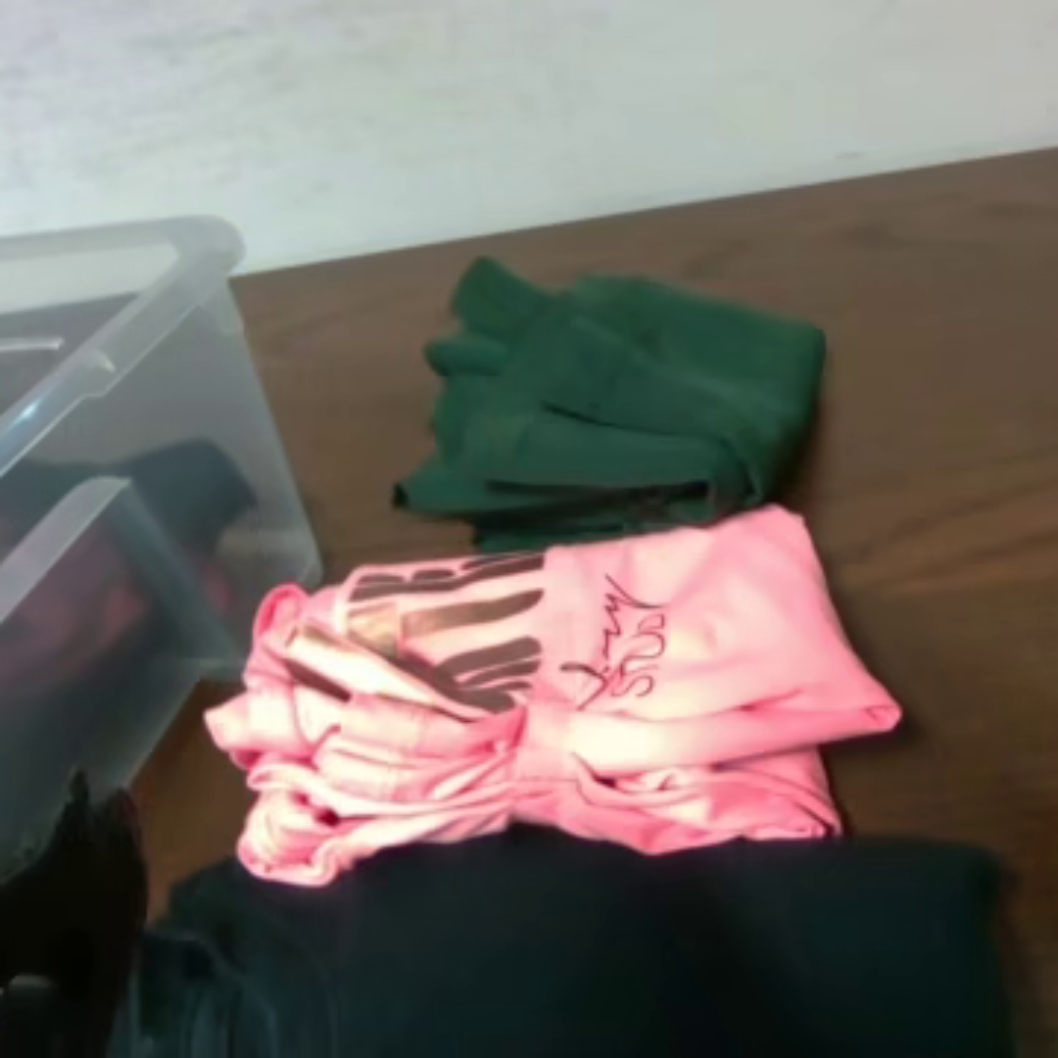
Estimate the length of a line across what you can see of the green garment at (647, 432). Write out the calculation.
True size ≈ 12.8 cm
Endpoints: (446, 390), (788, 462)
Size in pixels = √((788 - 446)² + (462 - 390)²) = 349 px
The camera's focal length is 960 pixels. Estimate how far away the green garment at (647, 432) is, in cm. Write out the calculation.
Depth = focal length × true size / size in pixels = 960 × 12.8 / 349 = 35.2 cm
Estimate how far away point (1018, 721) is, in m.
0.264
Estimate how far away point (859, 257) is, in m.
0.491
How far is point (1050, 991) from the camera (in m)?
0.209
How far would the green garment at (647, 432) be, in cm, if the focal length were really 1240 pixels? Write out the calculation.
Depth = focal length × true size / size in pixels = 1240 × 12.8 / 349 = 45.5 cm
